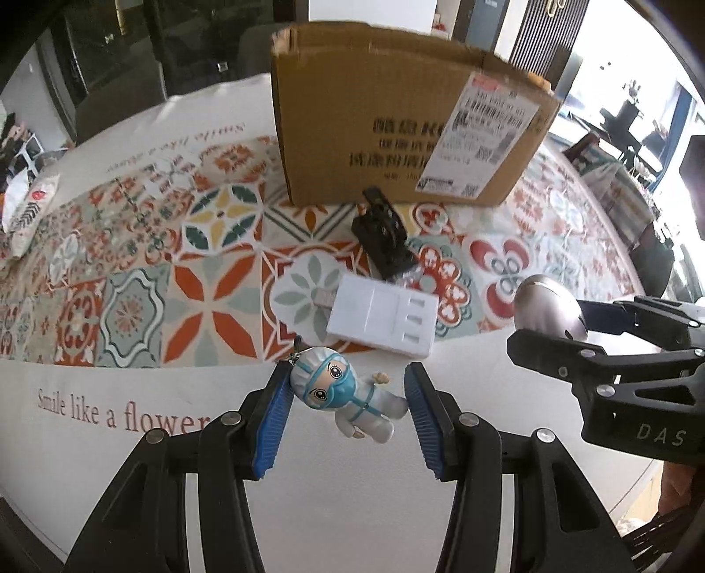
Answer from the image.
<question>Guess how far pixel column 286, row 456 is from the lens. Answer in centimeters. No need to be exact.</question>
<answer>16 centimeters</answer>
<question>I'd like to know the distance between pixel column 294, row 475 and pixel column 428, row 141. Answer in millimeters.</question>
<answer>264 millimeters</answer>
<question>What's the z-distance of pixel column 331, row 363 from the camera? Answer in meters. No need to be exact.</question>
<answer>0.10 meters</answer>
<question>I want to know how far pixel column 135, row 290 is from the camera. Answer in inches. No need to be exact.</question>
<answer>8 inches</answer>
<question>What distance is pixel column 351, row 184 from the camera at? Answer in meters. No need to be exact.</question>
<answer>0.22 meters</answer>
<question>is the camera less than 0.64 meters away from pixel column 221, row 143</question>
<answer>yes</answer>
